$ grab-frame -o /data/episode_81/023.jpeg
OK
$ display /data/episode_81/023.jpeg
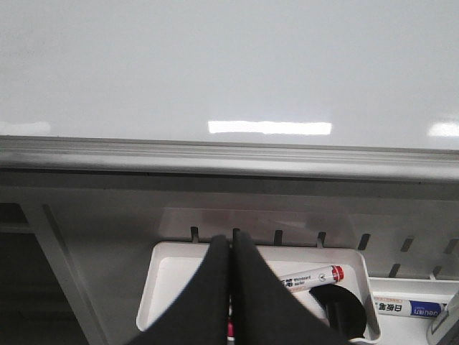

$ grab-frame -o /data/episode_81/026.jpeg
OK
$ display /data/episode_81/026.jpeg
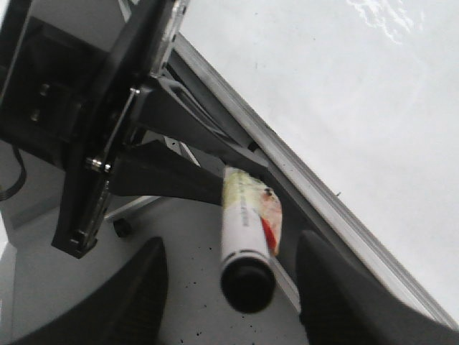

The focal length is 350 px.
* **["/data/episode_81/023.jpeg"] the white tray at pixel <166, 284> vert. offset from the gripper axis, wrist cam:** 147 mm down
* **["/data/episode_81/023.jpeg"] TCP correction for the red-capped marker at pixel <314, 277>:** 78 mm right; 141 mm down
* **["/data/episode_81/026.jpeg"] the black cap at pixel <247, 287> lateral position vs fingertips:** 3 mm right
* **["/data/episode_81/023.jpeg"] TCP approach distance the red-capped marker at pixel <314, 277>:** 170 mm
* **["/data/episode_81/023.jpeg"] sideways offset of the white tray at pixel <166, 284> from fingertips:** 60 mm left
